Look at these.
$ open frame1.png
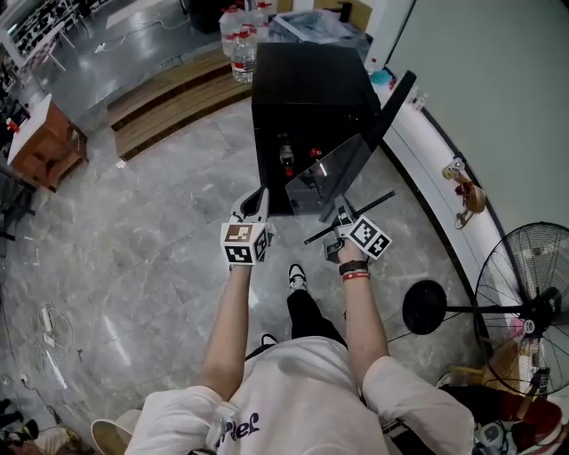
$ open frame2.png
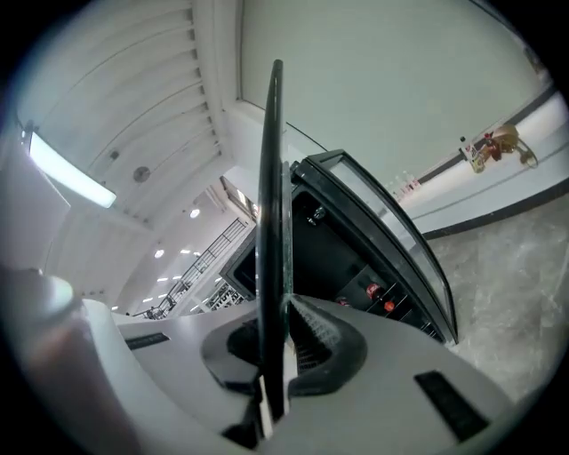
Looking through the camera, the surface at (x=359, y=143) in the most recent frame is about 101.6 centimeters away.
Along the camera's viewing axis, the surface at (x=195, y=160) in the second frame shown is 197.2 centimeters out.
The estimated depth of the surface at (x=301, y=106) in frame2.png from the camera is 106.4 centimeters.
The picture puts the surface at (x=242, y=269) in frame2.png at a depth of 38.6 centimeters.
